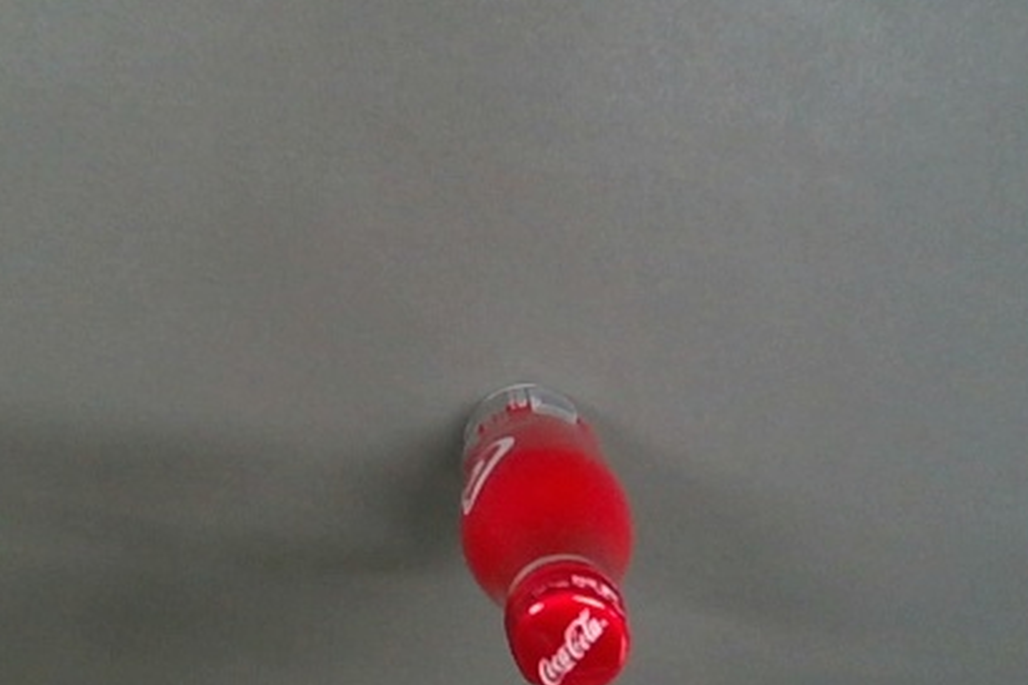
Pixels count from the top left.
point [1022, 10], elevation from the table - 0.0 cm
